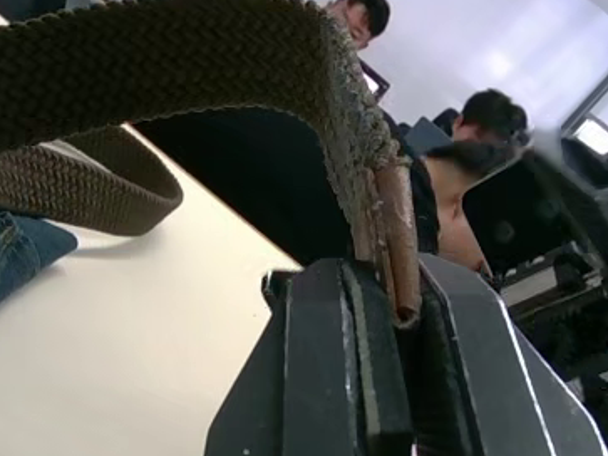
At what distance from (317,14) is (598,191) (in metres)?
0.115

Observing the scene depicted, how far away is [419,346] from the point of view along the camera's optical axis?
0.073 metres

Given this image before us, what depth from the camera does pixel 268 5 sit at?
0.333 ft

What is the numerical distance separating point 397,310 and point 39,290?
244 mm

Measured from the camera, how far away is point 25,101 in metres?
0.105

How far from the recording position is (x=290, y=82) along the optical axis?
10.6 cm

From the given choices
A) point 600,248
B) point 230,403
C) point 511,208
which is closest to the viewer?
point 230,403

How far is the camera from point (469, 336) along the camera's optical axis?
68 millimetres

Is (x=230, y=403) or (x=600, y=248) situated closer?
(x=230, y=403)

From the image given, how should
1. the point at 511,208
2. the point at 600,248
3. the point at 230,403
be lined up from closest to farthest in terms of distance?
1. the point at 230,403
2. the point at 600,248
3. the point at 511,208

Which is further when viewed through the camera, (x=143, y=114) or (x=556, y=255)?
(x=556, y=255)

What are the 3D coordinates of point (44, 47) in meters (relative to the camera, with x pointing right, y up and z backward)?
(-0.039, 0.027, -0.102)

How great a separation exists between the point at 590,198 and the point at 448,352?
128 millimetres

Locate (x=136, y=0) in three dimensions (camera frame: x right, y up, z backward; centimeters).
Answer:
(-2.5, 3.4, -10.1)

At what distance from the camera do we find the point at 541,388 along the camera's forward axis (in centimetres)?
6.4

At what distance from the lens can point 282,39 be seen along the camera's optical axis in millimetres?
103

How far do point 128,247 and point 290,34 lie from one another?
0.292 metres

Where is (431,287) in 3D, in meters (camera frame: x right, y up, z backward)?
(0.015, -0.007, -0.077)

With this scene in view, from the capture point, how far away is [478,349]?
66mm

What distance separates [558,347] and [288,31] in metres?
0.129

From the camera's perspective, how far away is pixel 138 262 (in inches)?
14.59

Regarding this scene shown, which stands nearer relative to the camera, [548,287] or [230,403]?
[230,403]

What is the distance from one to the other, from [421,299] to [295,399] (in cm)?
2.2
